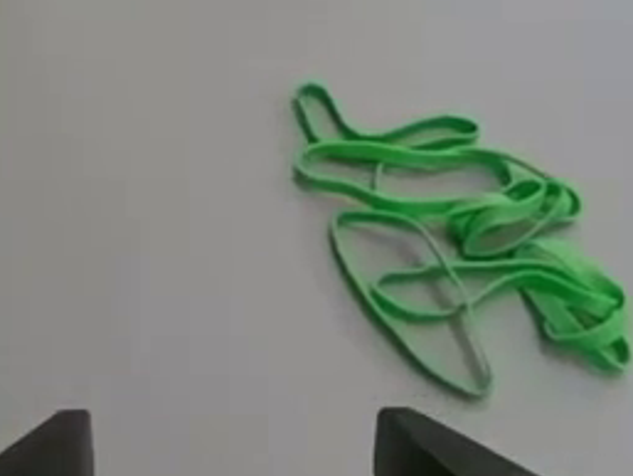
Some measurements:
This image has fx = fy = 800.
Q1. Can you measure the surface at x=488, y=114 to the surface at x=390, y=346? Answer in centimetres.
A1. Estimated: 10.9 centimetres.

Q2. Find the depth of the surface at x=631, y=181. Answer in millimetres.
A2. 320 millimetres from the camera.

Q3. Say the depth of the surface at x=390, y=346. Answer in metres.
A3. Somewhere near 0.275 metres.

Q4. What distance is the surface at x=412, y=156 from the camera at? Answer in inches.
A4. About 12.4 inches from the camera.

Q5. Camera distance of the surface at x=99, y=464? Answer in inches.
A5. 9.6 inches from the camera.

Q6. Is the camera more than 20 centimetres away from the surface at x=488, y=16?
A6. yes

